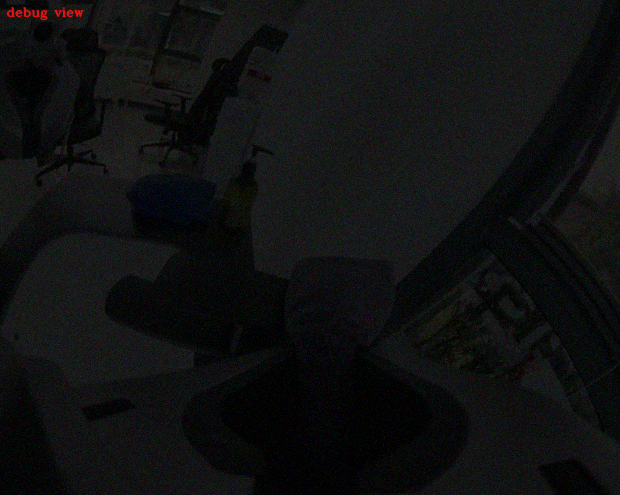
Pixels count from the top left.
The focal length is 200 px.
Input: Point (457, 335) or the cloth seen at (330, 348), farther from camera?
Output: point (457, 335)
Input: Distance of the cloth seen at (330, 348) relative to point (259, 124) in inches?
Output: around 65.5 inches
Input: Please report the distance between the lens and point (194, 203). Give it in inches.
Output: around 14.4 inches
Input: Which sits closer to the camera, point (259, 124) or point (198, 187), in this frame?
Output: point (198, 187)
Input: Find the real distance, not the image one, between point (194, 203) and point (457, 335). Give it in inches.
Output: around 30.2 inches
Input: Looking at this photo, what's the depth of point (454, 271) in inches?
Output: around 16.8 inches
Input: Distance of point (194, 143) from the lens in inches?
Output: around 72.8 inches
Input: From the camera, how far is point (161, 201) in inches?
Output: around 12.7 inches
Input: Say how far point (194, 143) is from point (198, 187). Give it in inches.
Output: around 80.5 inches
